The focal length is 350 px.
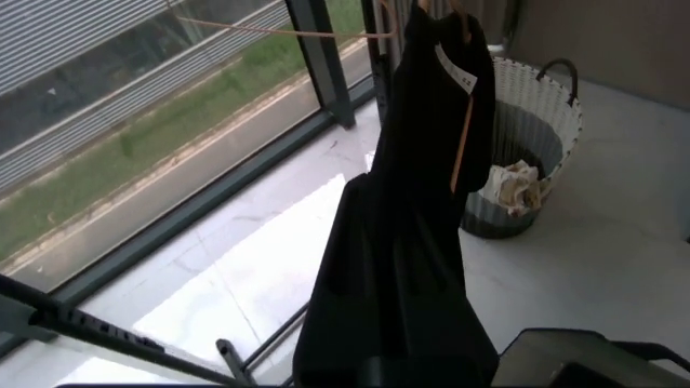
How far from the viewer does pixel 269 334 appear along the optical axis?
1127 millimetres

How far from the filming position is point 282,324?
1.121 metres

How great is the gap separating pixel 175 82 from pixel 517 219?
3.876 feet

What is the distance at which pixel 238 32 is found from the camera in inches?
48.88

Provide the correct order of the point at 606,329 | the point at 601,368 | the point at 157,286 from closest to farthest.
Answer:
the point at 601,368 < the point at 606,329 < the point at 157,286

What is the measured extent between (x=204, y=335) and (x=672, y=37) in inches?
76.77

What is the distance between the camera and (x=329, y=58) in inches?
52.71

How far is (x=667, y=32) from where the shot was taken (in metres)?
1.279

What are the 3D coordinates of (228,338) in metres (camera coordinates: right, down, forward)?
(-0.379, 0.473, 1.142)

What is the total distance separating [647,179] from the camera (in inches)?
48.72

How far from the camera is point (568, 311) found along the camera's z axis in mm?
1033

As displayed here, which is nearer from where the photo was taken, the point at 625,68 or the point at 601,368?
the point at 601,368

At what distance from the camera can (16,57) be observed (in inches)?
35.51

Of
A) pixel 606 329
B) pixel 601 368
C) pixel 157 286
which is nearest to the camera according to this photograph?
pixel 601 368

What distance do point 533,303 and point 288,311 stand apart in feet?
2.511

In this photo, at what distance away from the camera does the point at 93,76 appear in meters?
1.025

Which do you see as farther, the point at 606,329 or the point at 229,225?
the point at 229,225

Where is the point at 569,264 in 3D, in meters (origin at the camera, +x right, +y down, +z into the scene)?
(0.710, 0.222, 1.111)

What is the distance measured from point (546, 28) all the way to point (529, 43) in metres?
0.095

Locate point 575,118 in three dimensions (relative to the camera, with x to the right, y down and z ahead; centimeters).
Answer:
(55.8, -18.4, 84.8)

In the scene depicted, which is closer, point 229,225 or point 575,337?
point 575,337

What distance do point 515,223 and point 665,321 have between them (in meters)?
0.477

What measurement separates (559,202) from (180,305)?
4.557 feet
